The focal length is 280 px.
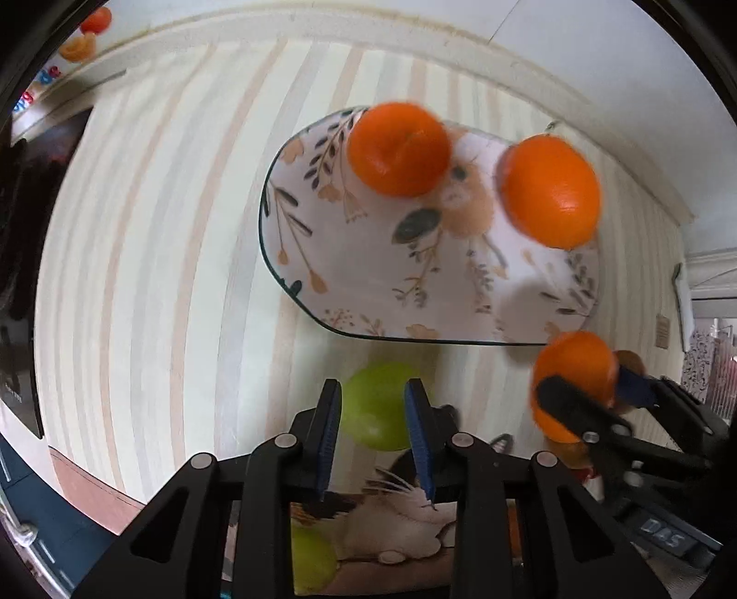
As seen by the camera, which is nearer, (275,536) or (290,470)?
(275,536)

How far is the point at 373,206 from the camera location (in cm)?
20.2

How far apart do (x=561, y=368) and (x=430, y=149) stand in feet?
0.505

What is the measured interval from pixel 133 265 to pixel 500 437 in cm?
36.4

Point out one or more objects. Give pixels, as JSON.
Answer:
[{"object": "green apple", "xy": [376, 406]}]

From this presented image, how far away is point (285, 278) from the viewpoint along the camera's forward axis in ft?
0.612

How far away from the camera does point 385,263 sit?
0.664ft

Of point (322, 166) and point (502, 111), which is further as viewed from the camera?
point (502, 111)

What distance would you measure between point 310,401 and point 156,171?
24.8 cm

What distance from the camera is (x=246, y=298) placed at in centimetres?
19.5

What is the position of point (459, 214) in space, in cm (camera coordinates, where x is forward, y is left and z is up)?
(21.3, -7.3, 8.1)

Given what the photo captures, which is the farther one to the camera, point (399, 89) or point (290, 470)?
point (399, 89)

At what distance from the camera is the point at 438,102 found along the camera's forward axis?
8.71 inches

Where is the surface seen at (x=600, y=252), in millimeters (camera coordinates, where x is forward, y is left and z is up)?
(252, -279, 74)

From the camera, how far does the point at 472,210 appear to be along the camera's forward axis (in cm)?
21.5

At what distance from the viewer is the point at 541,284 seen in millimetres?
225

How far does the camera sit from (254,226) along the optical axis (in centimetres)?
19.6

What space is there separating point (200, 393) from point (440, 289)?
0.670ft
